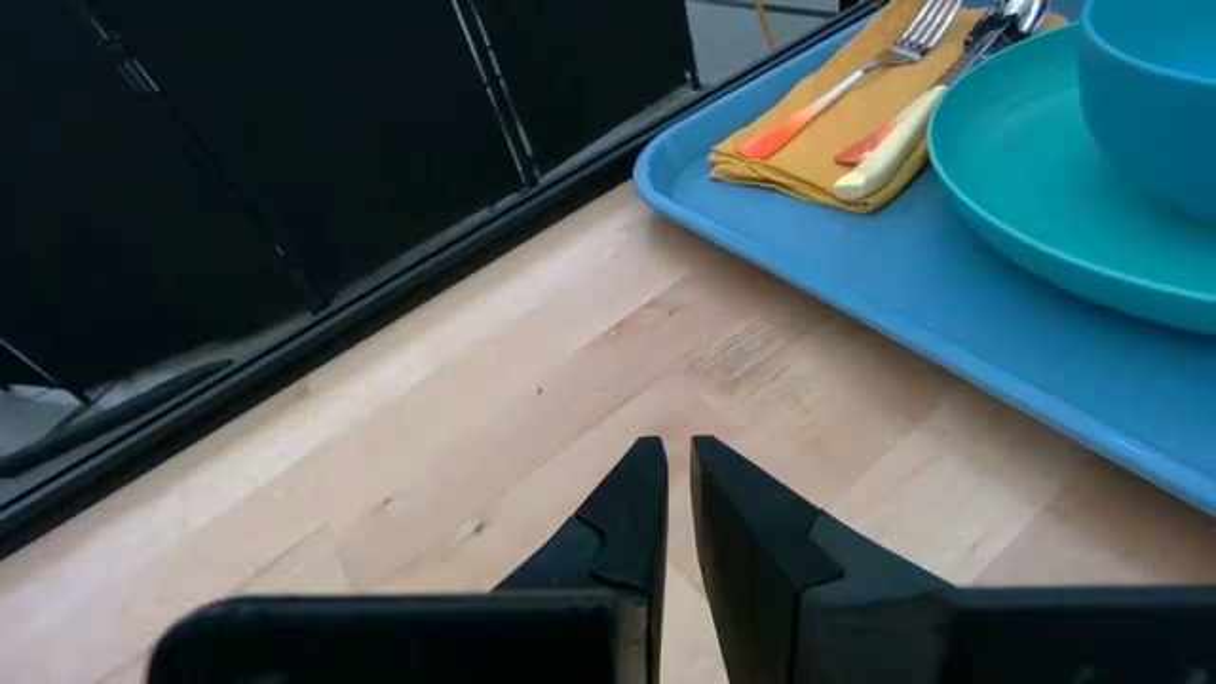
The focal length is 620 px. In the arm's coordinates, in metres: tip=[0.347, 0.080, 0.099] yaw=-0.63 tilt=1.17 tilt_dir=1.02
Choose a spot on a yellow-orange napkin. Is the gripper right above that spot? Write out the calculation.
Yellow-orange napkin: at (800, 171)
Spot straight below the gripper: (717, 678)
Gap right in the image ≈ 0.079 m
Gap up in the image ≈ 0.255 m
Image right, in the arm's axes = (cos(yaw), sin(yaw)) = (cos(-0.63), sin(-0.63)) = (0.808, -0.589)
Image up, in the arm's axes = (-sin(yaw), cos(yaw)) = (0.589, 0.808)
Move = gap right * image right + gap up * image up = 0.079 * (0.808, -0.589) + 0.255 * (0.589, 0.808) = (0.214, 0.160) m
New position = tip + move = (0.347, 0.080) + (0.214, 0.160) = (0.561, 0.240) m
Distance to move = sqrt(0.214^2 + 0.160^2) = 0.267 m
Lined up (within 0.02 m)? 0.267 >= 0.02, so no
